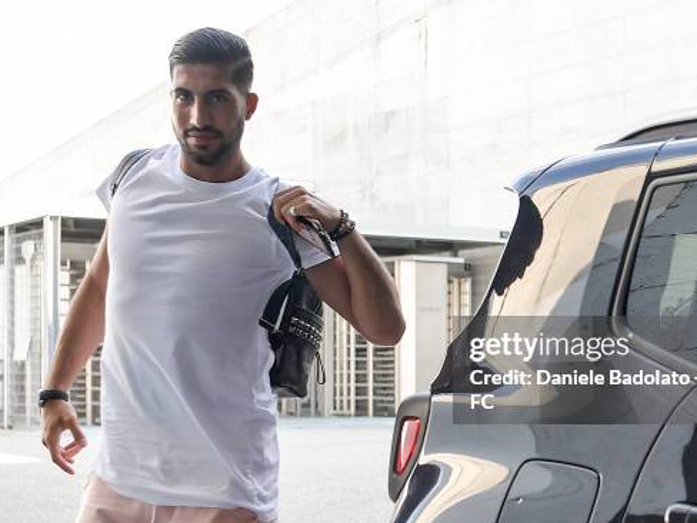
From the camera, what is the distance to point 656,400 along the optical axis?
245cm

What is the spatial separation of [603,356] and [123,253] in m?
0.98

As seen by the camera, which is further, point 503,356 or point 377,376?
point 377,376

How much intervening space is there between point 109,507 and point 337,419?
20.5 metres

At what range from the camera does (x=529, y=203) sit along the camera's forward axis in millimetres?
2882

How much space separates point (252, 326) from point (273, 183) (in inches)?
12.3

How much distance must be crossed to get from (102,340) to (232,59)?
2.35 feet

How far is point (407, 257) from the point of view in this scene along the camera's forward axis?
23.1 metres

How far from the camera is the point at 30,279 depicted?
66.3 ft

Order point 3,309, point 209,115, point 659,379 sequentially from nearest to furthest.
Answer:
point 659,379, point 209,115, point 3,309

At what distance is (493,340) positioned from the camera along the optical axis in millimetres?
2776

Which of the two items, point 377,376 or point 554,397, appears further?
point 377,376

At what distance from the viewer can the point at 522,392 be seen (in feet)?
8.76

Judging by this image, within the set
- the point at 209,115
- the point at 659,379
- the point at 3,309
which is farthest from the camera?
the point at 3,309

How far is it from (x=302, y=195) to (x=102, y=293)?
0.70 m

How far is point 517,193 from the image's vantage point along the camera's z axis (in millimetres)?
2939

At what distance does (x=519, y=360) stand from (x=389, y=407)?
21394 millimetres

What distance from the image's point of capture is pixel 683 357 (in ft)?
8.01

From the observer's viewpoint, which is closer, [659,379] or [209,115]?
[659,379]

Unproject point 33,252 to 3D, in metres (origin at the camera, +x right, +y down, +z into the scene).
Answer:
(-4.16, -0.12, 20.20)

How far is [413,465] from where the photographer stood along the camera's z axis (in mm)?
2919

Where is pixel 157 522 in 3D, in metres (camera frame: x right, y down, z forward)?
(-0.35, 0.48, 2.82)

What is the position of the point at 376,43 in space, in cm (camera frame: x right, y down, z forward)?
(62, -483, 3381)
